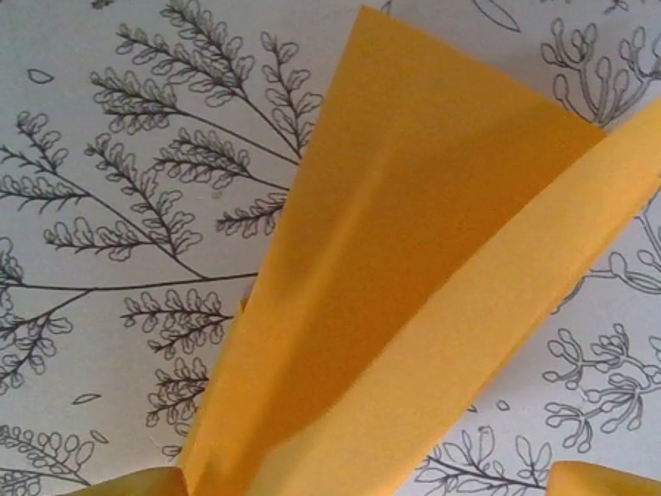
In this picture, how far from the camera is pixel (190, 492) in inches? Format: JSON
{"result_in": 4.3}
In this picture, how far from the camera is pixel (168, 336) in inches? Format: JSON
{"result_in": 4.5}
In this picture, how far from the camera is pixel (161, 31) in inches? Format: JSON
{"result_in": 4.4}
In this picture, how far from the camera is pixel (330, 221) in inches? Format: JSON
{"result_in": 4.5}
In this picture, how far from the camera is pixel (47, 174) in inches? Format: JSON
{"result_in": 4.3}
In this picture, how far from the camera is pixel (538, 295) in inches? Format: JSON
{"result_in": 4.4}
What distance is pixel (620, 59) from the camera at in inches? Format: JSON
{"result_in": 5.0}
